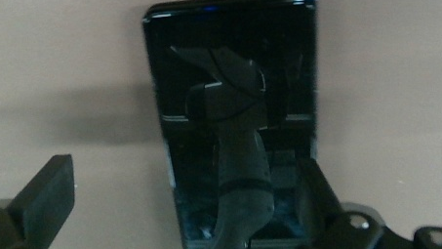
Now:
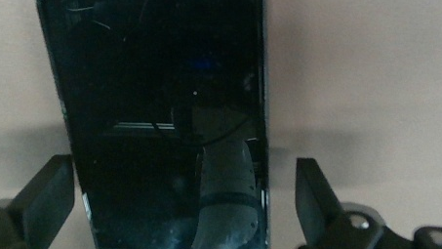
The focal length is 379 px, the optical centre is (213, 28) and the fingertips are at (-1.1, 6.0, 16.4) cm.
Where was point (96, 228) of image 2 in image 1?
[178, 199]
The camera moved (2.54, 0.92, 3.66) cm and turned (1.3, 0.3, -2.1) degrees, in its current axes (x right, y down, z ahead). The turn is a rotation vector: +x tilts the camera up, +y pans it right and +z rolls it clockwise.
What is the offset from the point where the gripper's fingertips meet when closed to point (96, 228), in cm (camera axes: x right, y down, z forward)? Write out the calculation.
In image 1: (178, 199)
Lens distortion: small
Without the rotation = (178, 199) rotated by (-1.3, -0.3, 2.1) degrees = (169, 208)
Parallax in x = 169 - 96 = 73 px
Pixels from centre = 169 - 213 = -44 px
Depth = (focal length · move right - pixels from centre · move ahead) / parallax = (379 · 2.54 - (-44) · 3.66) / 73 = (962.66 - (-161.04)) / 73 = 1123.7 / 73 = 15.4 cm
Right of the camera = (x - centre x) · depth / focal length = (96 - 213) · 15.4 / 379 = -4.8 cm
Down from the camera = (y - centre y) · depth / focal length = (228 - 28) · 15.4 / 379 = 8.1 cm
Offset = (right, down, depth) - fingertips = (-4.8, 8.1, 15.4) - (-1.1, 6.0, 16.4) = (-3.7, 2.1, -1.0) cm
If I closed now, would that point be between the fingertips? no
